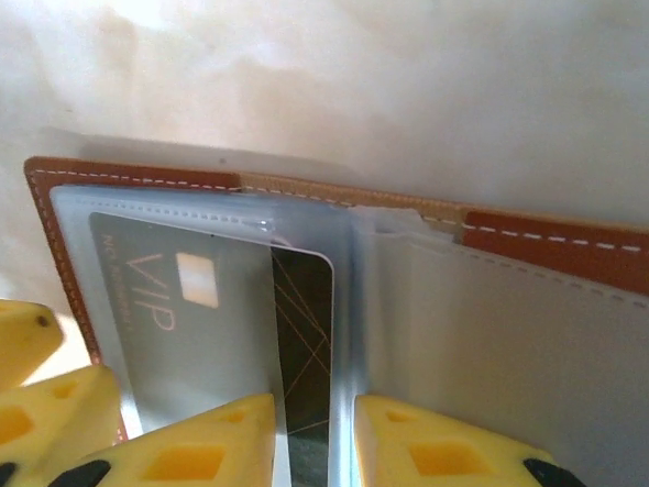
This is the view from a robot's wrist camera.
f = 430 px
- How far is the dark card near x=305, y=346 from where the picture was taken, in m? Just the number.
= 0.082
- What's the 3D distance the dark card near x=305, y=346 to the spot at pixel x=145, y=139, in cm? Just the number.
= 5.6
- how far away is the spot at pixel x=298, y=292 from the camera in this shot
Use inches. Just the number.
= 3.1
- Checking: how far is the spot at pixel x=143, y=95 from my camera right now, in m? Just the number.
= 0.088
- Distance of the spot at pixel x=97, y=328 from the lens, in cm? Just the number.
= 10.7
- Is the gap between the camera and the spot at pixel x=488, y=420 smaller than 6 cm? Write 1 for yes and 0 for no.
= 0
